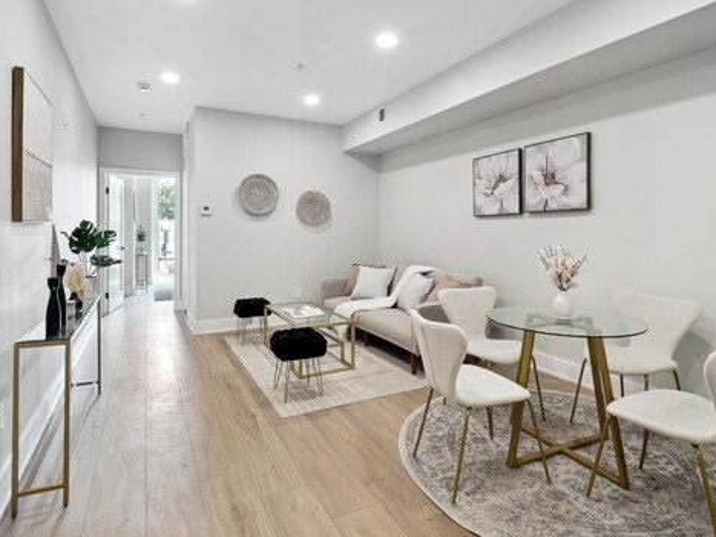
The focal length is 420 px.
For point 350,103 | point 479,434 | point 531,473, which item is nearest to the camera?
point 531,473

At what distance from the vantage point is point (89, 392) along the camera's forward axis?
343 cm

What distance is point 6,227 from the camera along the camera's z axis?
2.08 m

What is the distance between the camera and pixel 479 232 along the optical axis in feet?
14.4

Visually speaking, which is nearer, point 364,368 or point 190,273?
point 364,368

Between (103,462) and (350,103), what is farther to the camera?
(350,103)

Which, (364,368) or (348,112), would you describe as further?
(348,112)

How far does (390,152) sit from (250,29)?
3.14 metres

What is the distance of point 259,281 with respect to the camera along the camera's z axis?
555cm

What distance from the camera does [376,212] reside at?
6258mm

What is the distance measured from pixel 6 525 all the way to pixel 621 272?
3.85m

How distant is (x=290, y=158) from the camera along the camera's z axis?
5600 millimetres

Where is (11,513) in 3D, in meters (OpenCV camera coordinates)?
(-1.55, 1.08, 2.02)

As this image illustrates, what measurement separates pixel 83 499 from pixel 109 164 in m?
5.29

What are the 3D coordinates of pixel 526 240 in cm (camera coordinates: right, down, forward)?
(156, -27, 386)

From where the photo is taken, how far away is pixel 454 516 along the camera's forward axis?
1965 millimetres

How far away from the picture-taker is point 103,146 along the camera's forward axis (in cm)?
605

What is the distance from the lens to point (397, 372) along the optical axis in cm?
389

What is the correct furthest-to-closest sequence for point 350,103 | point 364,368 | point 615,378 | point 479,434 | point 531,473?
point 350,103
point 364,368
point 615,378
point 479,434
point 531,473

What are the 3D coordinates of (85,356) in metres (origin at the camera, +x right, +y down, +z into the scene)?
(-2.67, 0.84, 4.27)

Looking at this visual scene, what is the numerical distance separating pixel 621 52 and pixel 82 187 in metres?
5.04

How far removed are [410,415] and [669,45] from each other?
289 centimetres

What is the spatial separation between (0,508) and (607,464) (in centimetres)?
296
